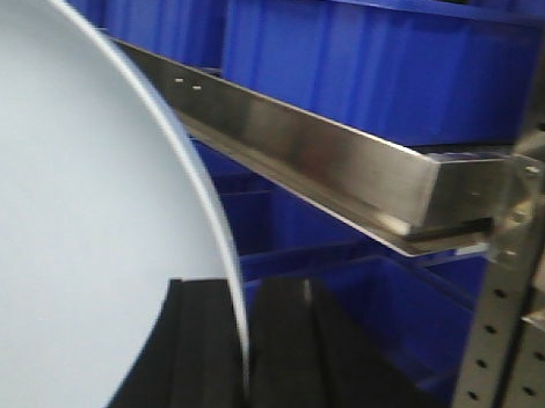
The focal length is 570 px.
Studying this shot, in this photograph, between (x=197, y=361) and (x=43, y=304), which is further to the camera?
(x=43, y=304)

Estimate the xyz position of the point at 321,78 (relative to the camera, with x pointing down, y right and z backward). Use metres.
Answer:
(-0.154, 0.060, -0.697)

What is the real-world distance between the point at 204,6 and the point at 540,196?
0.63 m

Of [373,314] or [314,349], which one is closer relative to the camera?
[314,349]

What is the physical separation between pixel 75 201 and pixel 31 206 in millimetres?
13

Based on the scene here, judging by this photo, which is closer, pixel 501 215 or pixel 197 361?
pixel 197 361

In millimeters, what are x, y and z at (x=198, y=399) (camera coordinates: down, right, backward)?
(27, -10, -82)

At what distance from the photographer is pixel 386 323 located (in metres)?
1.41

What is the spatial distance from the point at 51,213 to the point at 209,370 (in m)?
0.08

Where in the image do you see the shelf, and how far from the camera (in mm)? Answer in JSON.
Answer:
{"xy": [334, 162], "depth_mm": 651}

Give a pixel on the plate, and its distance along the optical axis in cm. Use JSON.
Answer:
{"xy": [20, 226], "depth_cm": 14.6}

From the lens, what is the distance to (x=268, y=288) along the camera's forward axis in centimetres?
11.0

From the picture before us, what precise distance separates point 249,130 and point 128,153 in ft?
2.08

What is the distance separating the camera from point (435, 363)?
1.33 meters

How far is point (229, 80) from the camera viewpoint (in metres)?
0.83

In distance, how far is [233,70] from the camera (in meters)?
0.83

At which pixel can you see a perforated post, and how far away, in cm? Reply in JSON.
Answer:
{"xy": [524, 250], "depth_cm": 63.4}

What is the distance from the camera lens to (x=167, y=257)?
5.36 inches

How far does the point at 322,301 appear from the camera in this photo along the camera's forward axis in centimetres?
10.7

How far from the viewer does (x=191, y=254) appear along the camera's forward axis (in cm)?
13.3
